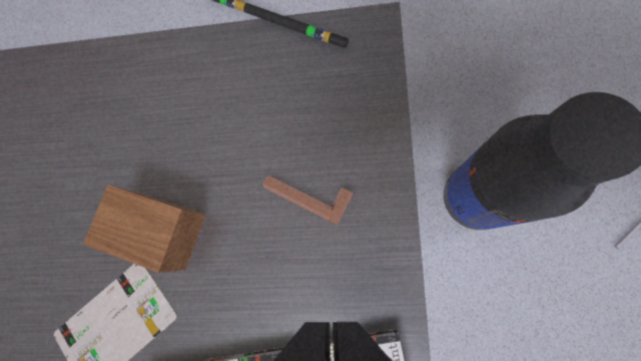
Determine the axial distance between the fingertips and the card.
0.135 meters

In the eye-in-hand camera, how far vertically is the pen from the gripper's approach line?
up: 0.133 meters

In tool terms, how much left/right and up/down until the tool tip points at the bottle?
right: 0.075 meters, up: 0.051 meters

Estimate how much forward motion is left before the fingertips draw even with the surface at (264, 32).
0.216 meters

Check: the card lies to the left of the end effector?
yes

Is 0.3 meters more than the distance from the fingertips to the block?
yes

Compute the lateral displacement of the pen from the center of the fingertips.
left: 0.034 meters

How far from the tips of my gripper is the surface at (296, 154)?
0.175 meters

